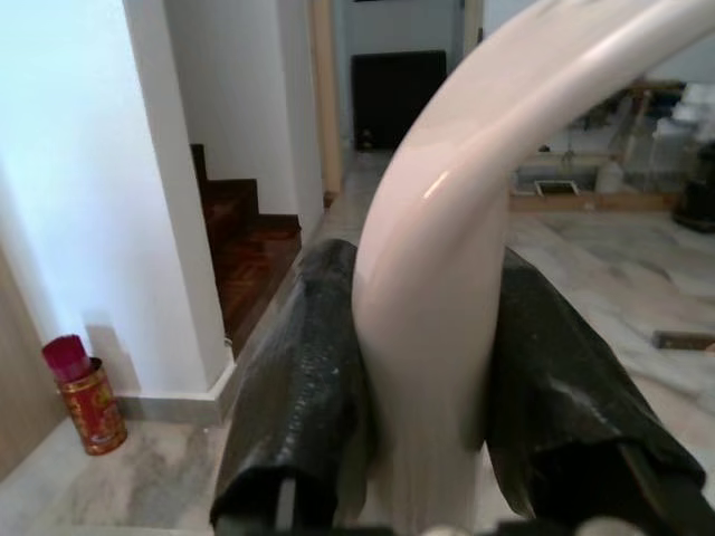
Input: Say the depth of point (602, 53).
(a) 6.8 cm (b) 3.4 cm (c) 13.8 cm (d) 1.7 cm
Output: a
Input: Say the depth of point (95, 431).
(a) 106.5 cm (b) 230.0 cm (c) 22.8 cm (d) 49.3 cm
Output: a
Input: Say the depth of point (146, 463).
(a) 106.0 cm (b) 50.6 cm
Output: a
